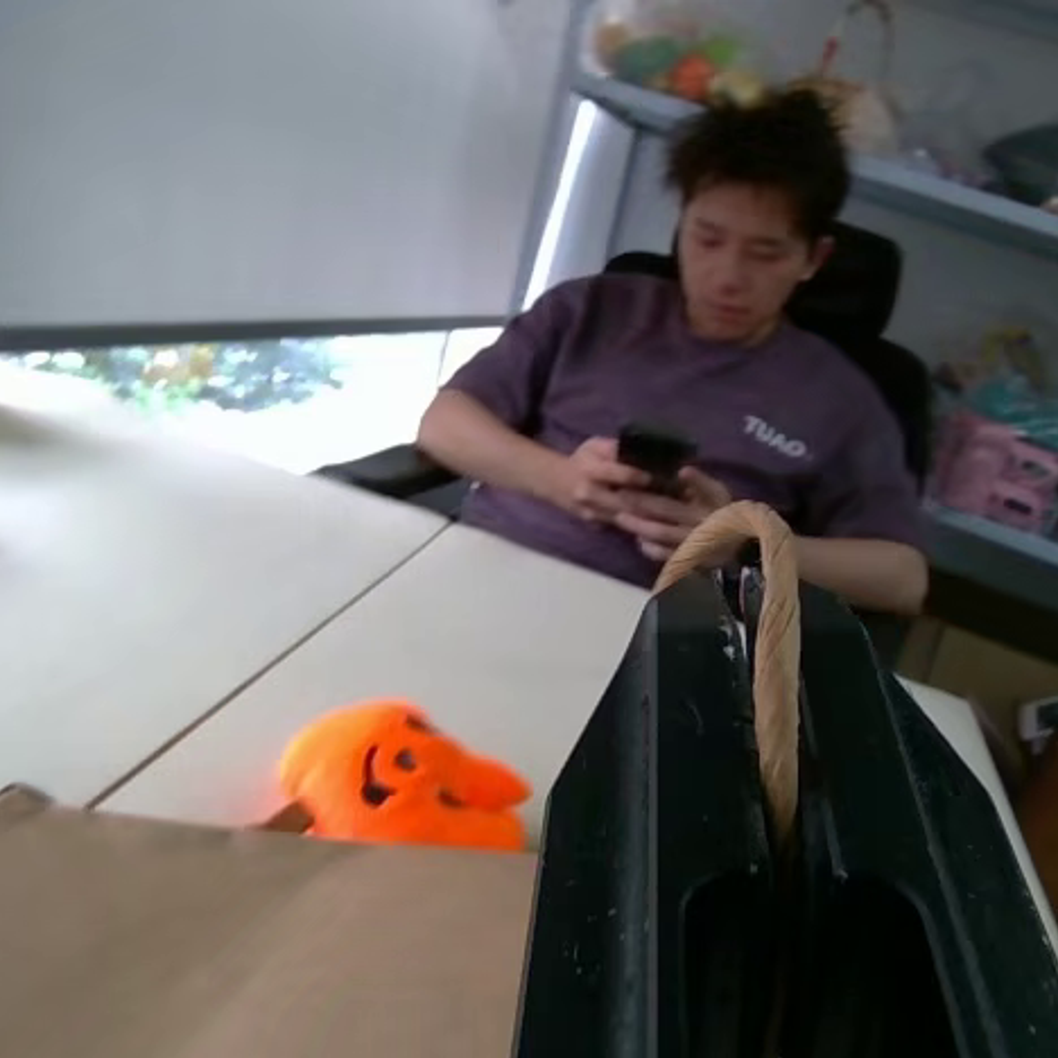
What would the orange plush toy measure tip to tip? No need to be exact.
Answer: Estimated 0.09 metres.
